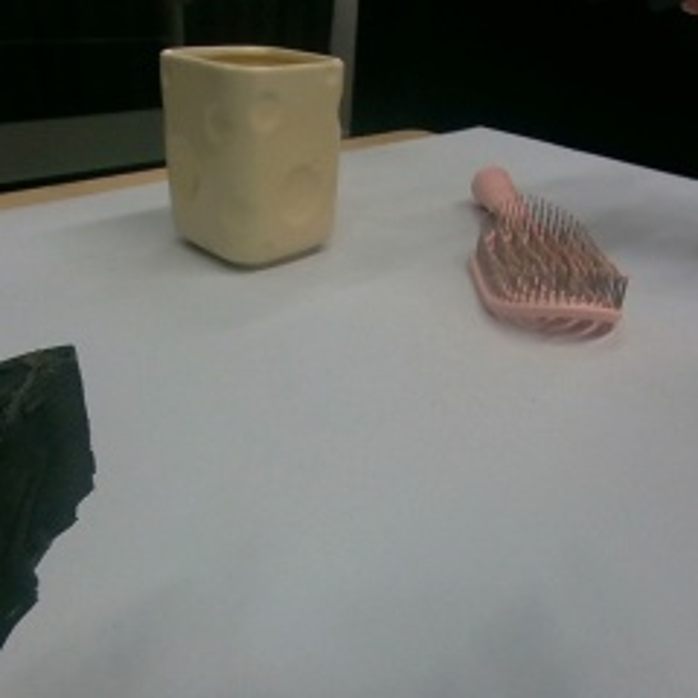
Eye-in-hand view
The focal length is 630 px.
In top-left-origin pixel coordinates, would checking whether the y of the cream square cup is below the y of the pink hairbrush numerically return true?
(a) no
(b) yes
(b) yes
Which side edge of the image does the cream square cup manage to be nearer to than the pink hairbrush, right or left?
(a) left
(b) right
(a) left
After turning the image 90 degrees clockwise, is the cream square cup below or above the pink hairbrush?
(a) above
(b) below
(a) above
